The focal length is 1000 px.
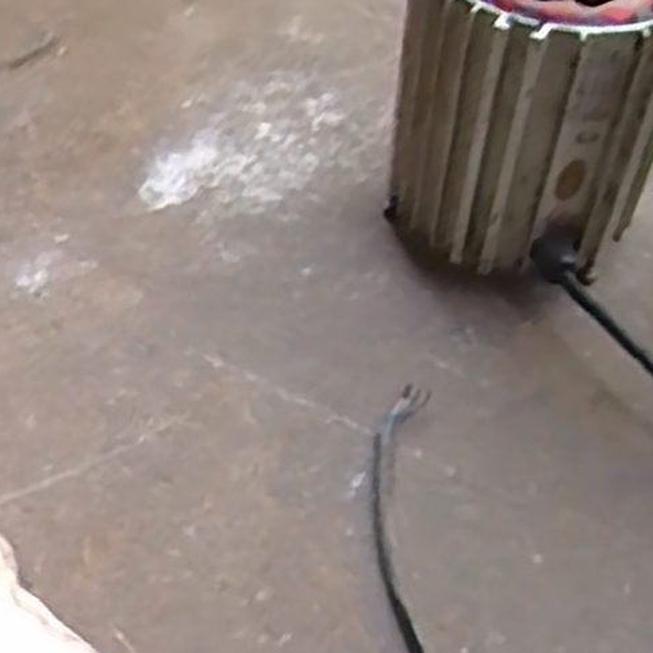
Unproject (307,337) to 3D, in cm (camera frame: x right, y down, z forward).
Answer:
(-1.1, 0.6, 55.4)

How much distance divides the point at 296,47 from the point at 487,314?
0.28 meters

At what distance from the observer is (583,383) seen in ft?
1.78

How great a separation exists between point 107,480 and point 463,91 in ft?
0.86

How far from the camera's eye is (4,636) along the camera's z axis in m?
0.23

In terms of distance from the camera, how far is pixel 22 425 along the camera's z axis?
19.81 inches

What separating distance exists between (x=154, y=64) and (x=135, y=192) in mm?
135

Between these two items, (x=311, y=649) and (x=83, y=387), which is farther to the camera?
(x=83, y=387)

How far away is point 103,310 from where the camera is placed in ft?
1.84

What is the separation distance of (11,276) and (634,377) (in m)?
0.35

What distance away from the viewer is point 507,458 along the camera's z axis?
51.0 centimetres

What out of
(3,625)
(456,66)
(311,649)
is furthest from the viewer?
(456,66)

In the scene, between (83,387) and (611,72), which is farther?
(83,387)

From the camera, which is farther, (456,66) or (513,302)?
(513,302)

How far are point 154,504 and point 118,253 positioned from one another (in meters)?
0.17

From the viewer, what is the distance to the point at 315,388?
1.738ft

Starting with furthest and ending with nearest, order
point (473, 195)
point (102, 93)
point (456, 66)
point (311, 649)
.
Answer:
point (102, 93) > point (473, 195) > point (456, 66) > point (311, 649)

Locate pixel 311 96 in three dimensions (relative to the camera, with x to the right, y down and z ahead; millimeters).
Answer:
(-10, -161, 694)

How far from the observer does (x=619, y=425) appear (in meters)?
0.53

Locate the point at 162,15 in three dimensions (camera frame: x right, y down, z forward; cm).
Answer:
(-12.5, -23.7, 74.9)

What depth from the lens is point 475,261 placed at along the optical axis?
0.58m

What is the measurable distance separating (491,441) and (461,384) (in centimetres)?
3.6

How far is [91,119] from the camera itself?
673 mm
